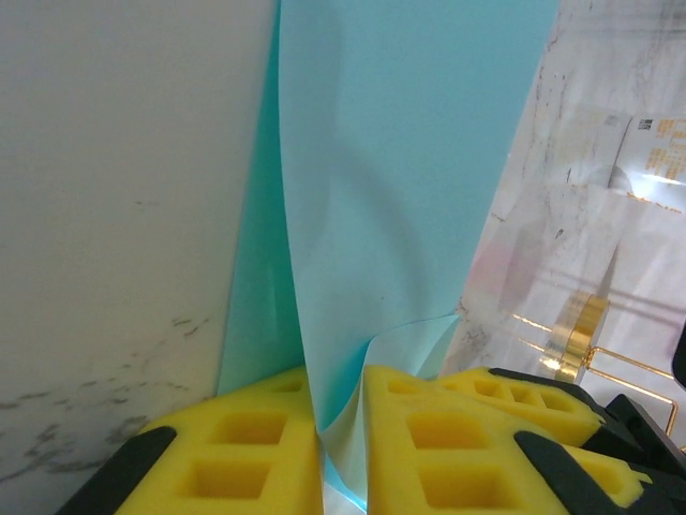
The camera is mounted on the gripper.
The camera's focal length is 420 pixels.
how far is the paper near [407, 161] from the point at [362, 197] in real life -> 1.7 cm.
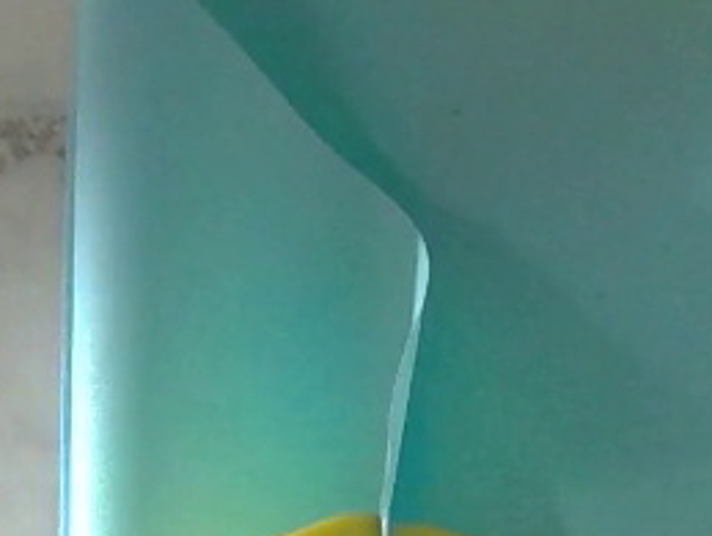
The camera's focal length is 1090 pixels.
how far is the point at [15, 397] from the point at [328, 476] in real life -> 3.5 cm.
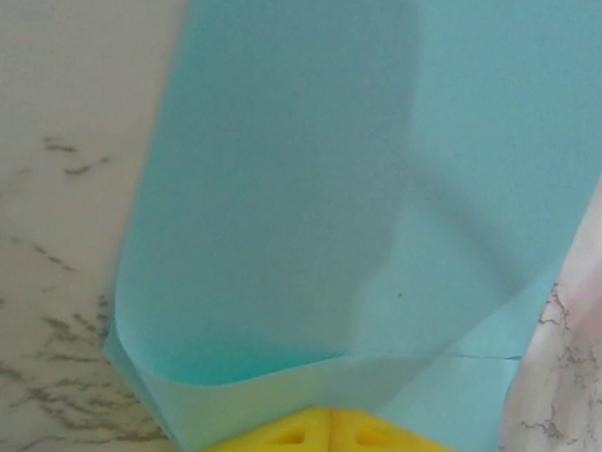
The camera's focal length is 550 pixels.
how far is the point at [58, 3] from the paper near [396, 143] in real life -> 4.9 cm.
